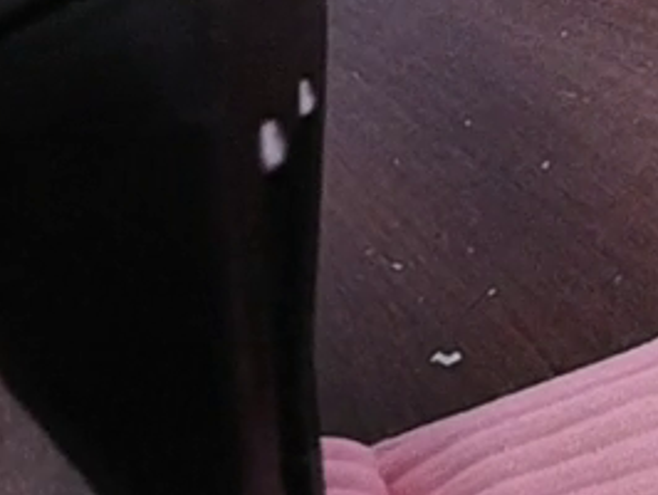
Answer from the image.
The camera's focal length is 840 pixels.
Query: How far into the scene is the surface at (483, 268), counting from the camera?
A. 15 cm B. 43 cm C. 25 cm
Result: A
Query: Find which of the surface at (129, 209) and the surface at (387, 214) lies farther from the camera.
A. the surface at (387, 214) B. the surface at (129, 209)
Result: A
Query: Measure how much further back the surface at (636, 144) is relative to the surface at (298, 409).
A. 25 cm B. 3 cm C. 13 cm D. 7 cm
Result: D
